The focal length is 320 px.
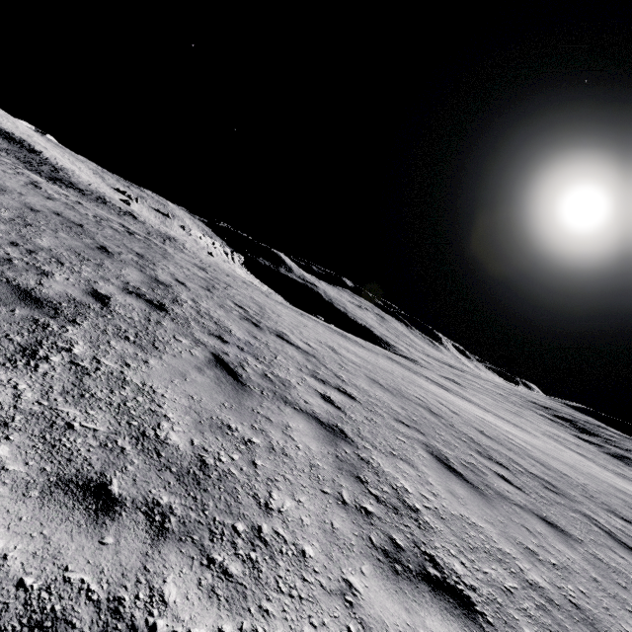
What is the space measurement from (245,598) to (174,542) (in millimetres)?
516

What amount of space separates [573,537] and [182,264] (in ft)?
44.5

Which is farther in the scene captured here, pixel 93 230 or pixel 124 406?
pixel 93 230

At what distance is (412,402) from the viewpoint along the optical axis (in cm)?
923

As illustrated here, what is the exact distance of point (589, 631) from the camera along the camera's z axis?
301 centimetres

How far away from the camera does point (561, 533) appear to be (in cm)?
504

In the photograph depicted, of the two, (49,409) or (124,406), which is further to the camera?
(124,406)

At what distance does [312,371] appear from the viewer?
275 inches

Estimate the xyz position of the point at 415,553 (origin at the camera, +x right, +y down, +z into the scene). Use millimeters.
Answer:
(895, 2142, 2850)

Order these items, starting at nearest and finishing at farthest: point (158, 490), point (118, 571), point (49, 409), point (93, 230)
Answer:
1. point (118, 571)
2. point (158, 490)
3. point (49, 409)
4. point (93, 230)

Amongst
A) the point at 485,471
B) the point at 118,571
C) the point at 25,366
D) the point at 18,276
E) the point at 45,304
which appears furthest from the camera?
the point at 485,471

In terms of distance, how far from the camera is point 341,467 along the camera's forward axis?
3.64 metres

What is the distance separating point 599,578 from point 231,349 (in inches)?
245

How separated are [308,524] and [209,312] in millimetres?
5751

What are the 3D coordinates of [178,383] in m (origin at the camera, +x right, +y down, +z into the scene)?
(-1.59, 0.78, 3.64)

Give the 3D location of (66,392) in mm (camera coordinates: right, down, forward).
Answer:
(-2076, 637, 2631)

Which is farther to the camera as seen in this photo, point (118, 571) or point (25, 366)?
point (25, 366)

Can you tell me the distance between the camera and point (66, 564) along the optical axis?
1509 mm

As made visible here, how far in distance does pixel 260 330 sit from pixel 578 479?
1170 centimetres

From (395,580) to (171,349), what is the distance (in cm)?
367

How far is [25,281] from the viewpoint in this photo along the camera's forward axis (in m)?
4.20

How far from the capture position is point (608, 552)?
17.3ft

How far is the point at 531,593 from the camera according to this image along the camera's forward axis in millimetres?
3131
